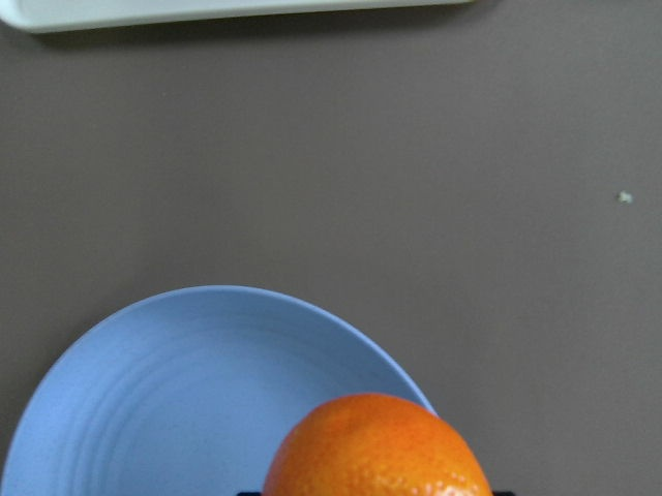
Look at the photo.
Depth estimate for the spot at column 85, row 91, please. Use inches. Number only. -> 11.0
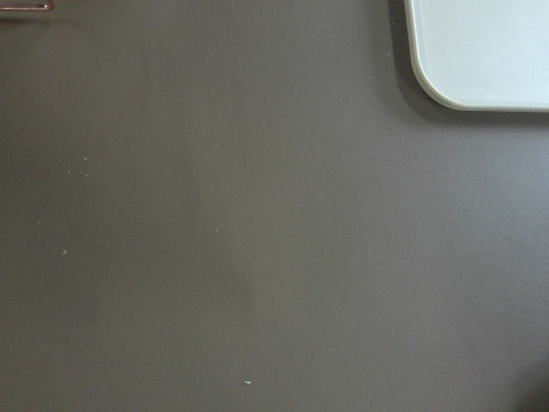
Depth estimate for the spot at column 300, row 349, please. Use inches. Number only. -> 9.4
